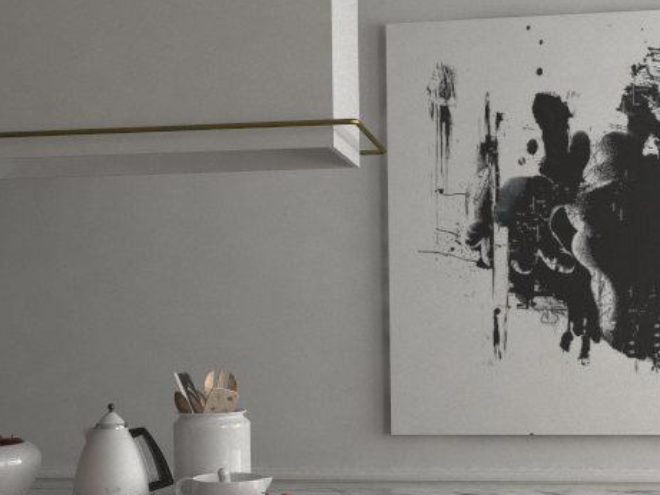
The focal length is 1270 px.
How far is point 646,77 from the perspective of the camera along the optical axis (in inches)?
157

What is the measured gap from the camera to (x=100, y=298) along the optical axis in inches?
168

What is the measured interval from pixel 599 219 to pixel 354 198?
2.57ft

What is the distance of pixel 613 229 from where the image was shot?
399 cm

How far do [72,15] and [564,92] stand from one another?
6.13 feet

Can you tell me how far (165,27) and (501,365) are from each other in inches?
72.5

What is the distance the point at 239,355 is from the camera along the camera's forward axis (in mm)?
4197

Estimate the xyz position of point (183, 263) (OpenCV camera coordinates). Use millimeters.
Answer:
(-487, 56, 4242)

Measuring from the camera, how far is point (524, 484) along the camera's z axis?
4037mm

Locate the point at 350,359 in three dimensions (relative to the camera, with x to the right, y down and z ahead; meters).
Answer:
(0.07, 0.37, 4.14)

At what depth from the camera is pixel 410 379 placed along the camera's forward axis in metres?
4.07

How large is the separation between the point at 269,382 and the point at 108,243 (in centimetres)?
72

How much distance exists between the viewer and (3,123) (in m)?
2.67

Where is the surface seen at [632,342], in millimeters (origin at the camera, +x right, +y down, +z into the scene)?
(945, 298, 3968)

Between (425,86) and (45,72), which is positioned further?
(425,86)

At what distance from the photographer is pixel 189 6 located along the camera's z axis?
2.62 metres

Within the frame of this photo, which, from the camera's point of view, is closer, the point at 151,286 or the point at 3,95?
the point at 3,95

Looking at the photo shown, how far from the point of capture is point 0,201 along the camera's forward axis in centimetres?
435

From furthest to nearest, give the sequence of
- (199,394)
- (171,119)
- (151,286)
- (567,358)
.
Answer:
(151,286) > (567,358) > (199,394) > (171,119)

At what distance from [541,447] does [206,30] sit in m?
2.01

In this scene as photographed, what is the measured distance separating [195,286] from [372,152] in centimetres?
138

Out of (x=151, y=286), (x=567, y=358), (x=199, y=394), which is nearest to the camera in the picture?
(x=199, y=394)

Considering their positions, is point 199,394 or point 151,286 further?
point 151,286
